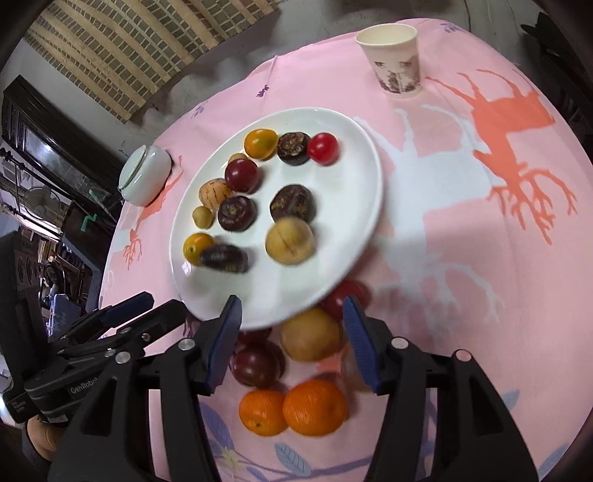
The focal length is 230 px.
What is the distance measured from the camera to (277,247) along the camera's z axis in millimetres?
179

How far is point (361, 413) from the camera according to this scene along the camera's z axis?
0.13 meters

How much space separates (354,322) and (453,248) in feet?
0.36

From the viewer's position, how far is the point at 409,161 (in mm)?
184

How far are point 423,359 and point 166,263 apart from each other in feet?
1.12

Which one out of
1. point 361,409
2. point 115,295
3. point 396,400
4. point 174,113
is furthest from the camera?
point 174,113

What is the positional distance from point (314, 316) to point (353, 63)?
1.186 feet

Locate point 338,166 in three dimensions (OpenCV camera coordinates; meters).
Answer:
(0.044, -0.076, 0.216)

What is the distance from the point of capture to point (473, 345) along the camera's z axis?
0.11m

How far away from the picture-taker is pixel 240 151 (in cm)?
28.8

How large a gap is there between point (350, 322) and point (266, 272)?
0.393ft

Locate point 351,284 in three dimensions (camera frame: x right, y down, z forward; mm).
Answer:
(41, 31, 159)

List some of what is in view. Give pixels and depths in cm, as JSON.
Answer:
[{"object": "loose fruits", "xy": [293, 406], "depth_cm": 12.7}, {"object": "desk", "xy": [463, 260], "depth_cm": 13.7}]

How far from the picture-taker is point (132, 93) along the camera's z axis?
25.35 inches

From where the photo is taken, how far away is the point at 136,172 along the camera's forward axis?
1.180ft

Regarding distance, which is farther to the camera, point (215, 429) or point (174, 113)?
point (174, 113)

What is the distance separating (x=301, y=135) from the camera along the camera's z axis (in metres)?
0.23

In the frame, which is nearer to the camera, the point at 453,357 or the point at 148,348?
the point at 453,357
